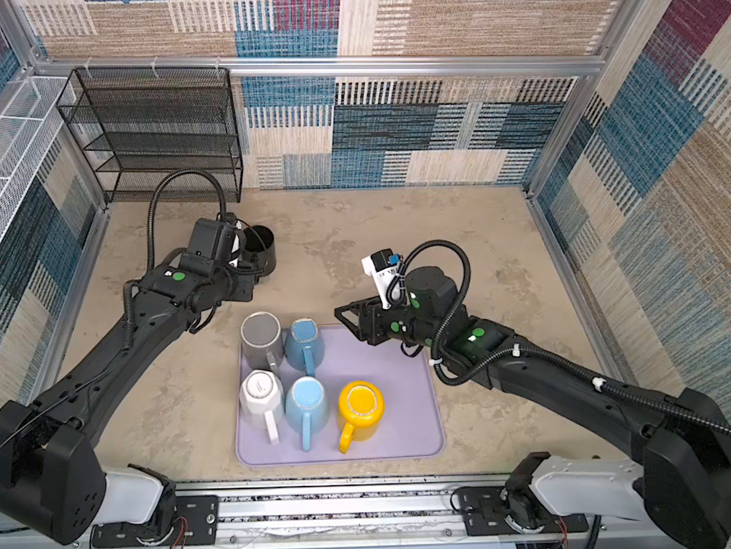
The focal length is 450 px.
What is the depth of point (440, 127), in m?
1.132
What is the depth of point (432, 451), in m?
0.811
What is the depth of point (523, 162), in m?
1.217
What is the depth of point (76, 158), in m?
1.129
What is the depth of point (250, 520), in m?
0.763
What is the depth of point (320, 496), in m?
0.786
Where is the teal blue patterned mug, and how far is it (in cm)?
(304, 348), 84.8 cm
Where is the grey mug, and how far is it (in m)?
(260, 333), 0.846 m
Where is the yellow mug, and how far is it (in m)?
(362, 404), 0.771 m
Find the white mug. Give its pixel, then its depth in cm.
(261, 398), 76.9 cm
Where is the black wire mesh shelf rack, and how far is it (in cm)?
(148, 134), 112.2 cm
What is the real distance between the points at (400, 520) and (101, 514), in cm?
49.1
